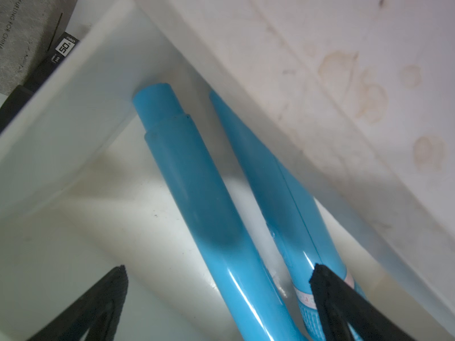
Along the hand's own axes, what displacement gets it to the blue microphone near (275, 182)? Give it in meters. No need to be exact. Shift 0.03 meters right, 0.03 meters up and 0.03 meters forward.
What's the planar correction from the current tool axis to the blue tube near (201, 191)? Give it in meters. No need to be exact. The alignment correction needed for the blue tube near (201, 191) in gripper coordinates is 0.01 meters left and 0.03 meters up.
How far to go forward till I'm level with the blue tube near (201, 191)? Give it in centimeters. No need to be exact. Around 3 centimeters forward.
